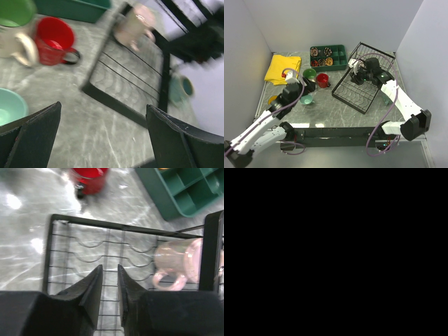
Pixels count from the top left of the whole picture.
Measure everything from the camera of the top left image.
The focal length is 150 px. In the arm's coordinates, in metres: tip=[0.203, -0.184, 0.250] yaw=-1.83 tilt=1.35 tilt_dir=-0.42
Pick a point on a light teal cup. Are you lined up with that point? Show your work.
Light teal cup: at (2, 109)
Going straight down, the gripper lands at: (42, 133)
Offset right in the picture: about -0.085 m
Offset up in the picture: about 0.032 m
Picture right, in the arm's axes = (cos(yaw), sin(yaw)) = (cos(-1.83), sin(-1.83)) = (-0.256, -0.967)
Picture up, in the arm's axes = (-sin(yaw), cos(yaw)) = (0.967, -0.256)
Move = offset right * picture right + offset up * picture up = -0.085 * (-0.256, -0.967) + 0.032 * (0.967, -0.256) = (0.053, 0.074) m
Target = tip + move = (0.203, -0.184) + (0.053, 0.074) = (0.256, -0.110) m
Length of the move = sqrt(0.053^2 + 0.074^2) = 0.091 m
Lined up (within 0.02 m)? 0.091 >= 0.02, so no
